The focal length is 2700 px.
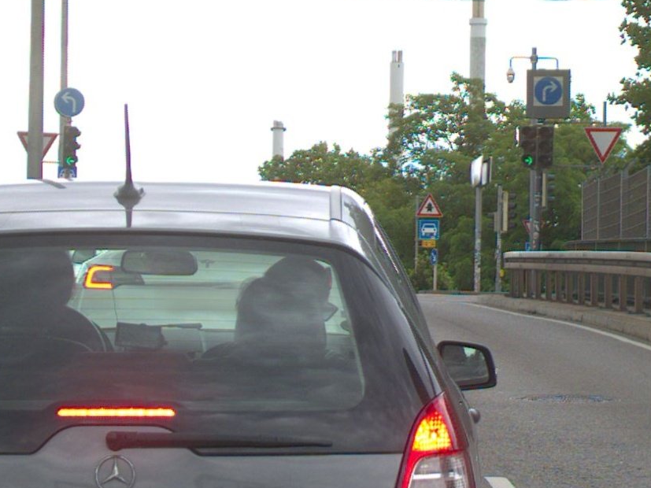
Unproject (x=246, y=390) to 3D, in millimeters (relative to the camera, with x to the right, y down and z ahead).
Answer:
(-181, 336, 6230)

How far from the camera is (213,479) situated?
5708 mm

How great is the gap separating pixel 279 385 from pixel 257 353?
0.15 metres

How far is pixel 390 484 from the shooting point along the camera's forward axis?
227 inches

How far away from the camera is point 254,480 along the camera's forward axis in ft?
18.8

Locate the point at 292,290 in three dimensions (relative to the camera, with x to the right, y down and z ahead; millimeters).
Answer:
(-87, 121, 7104)

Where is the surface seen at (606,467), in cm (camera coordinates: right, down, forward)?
(164, 130, 1575)

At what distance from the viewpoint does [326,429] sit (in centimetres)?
615

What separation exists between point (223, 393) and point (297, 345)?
0.82m

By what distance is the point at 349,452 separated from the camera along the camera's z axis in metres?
5.77

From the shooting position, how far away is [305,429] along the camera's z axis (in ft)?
20.3

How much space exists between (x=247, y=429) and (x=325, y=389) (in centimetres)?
21

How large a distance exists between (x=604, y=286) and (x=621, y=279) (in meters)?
2.50

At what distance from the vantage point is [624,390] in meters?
21.8

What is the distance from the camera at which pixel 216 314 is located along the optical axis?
19.0ft

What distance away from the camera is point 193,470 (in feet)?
18.8

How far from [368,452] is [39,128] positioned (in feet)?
159
